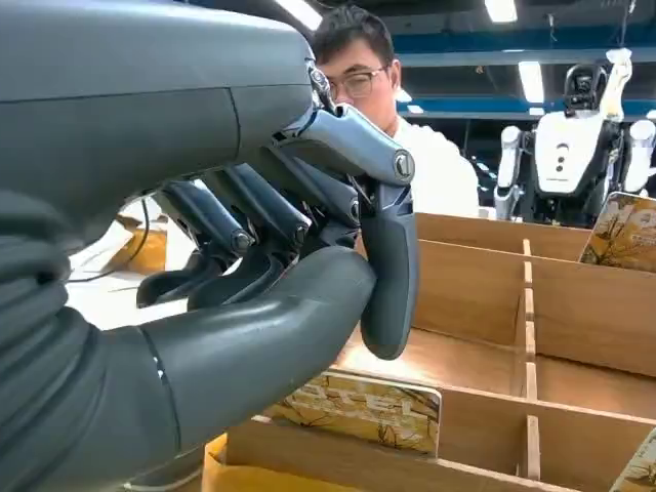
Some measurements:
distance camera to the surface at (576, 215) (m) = 1.942
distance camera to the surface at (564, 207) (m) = 1.967
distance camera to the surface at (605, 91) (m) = 1.841
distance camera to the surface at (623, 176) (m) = 1.767
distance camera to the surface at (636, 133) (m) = 1.734
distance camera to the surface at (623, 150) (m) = 1.808
